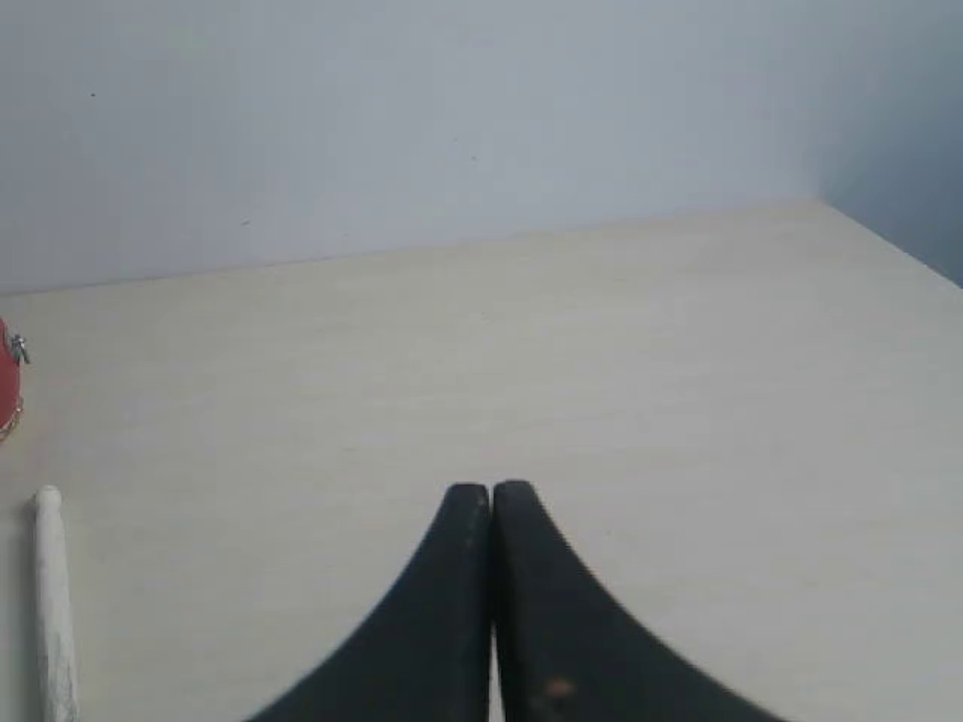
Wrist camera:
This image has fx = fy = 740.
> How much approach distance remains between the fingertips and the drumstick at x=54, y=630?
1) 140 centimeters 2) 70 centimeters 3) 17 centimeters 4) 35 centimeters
3) 17 centimeters
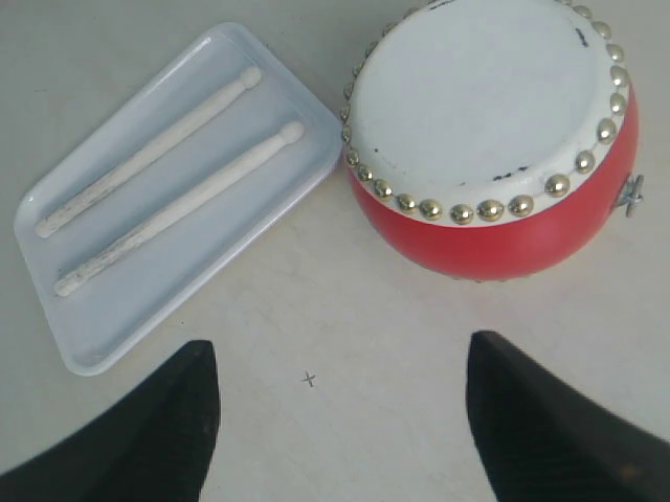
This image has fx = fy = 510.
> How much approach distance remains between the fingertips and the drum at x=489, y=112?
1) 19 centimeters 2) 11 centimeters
2) 11 centimeters
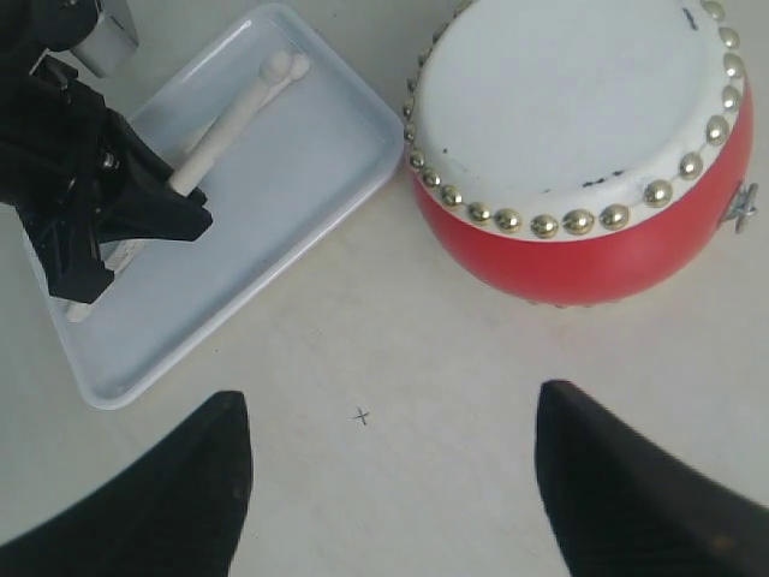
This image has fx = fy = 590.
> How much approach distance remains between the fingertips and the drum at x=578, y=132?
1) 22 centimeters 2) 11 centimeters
2) 11 centimeters
